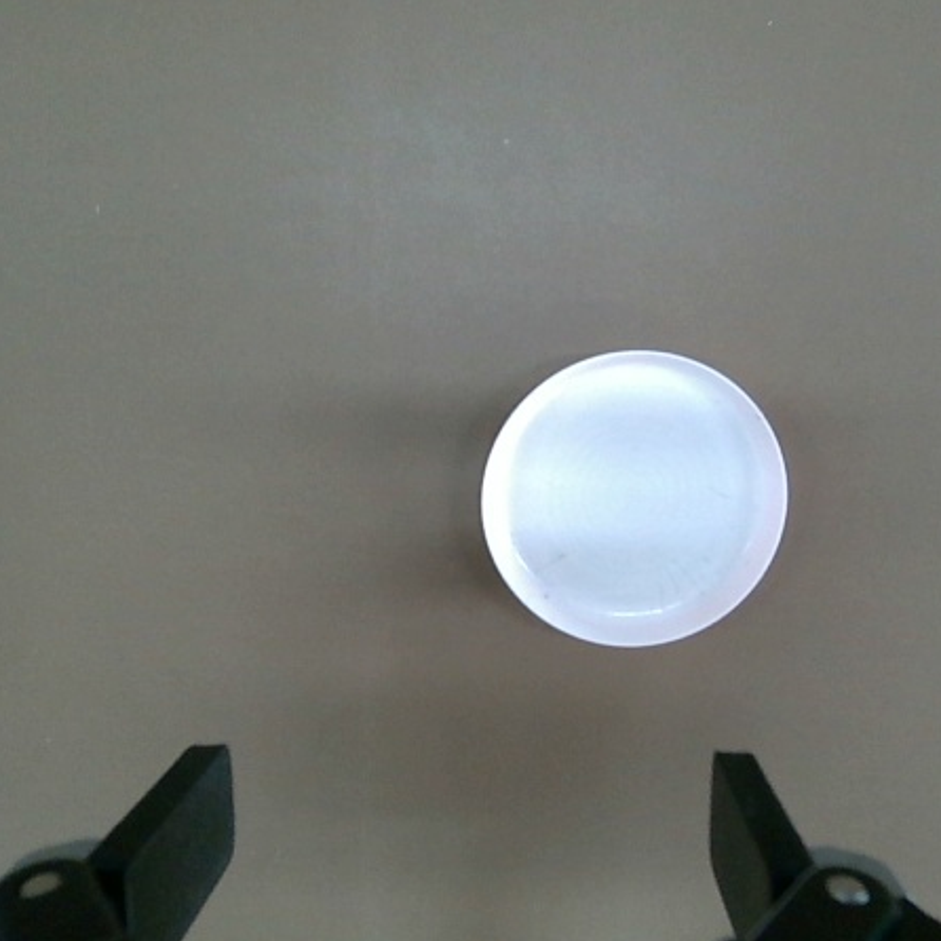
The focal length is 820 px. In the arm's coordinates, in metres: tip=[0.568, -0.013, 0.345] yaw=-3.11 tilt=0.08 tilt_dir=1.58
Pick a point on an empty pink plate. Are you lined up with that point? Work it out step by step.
Empty pink plate: pixel (634, 496)
Going straight down, the gripper lands at: (510, 462)
Error right in the image ≈ 0.077 m
Error up in the image ≈ -0.024 m
Image right, in the arm's axes = (cos(yaw), sin(yaw)) = (cos(-3.11), sin(-3.11)) = (-1.000, -0.032)
Image up, in the arm's axes = (-sin(yaw), cos(yaw)) = (0.032, -1.000)
Move = error right · image right + error up · image up = 0.077 · (-1.000, -0.032) + (-0.024) · (0.032, -1.000) = (-0.078, 0.022) m
Target = tip + move = (0.568, -0.013) + (-0.078, 0.022) = (0.490, 0.009) m
Distance to move = √((-0.078)² + 0.022²) = 0.081 m
Lined up (within 0.02 m)? 0.081 ≥ 0.02, so no
